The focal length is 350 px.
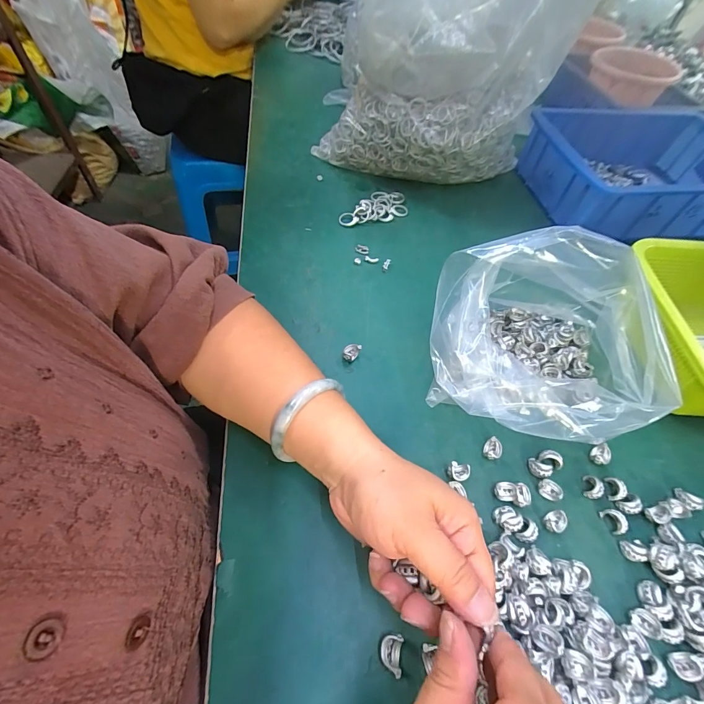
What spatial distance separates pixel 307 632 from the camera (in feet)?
0.744

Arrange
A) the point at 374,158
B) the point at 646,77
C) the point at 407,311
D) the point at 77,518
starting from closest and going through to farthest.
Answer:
the point at 77,518 < the point at 407,311 < the point at 374,158 < the point at 646,77

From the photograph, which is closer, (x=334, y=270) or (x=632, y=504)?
(x=632, y=504)

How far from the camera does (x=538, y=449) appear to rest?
30.5cm

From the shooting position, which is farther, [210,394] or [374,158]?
[374,158]

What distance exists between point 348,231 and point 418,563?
1.246 feet

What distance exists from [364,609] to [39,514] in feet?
0.641

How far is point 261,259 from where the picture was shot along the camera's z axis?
0.408 meters

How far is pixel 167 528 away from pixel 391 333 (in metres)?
0.255

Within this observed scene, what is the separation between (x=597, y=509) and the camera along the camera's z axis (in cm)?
28.4

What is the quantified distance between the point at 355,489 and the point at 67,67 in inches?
73.61

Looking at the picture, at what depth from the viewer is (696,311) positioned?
400mm

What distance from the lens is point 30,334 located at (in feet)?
0.526

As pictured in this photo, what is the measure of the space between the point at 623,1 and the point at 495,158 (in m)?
0.818

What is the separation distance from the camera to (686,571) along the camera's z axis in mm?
249

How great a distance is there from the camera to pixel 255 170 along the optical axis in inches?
20.24

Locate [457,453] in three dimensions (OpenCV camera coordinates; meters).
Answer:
(0.090, 0.087, 0.300)

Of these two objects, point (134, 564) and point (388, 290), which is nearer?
point (134, 564)

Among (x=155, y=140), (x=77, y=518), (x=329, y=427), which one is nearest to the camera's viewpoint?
(x=77, y=518)

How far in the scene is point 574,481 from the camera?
0.967 ft

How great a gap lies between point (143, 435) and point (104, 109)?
66.30 inches

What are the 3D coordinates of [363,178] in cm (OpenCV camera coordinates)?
(1.7, -25.6, 51.9)

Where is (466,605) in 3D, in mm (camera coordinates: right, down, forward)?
(55, 122, 169)
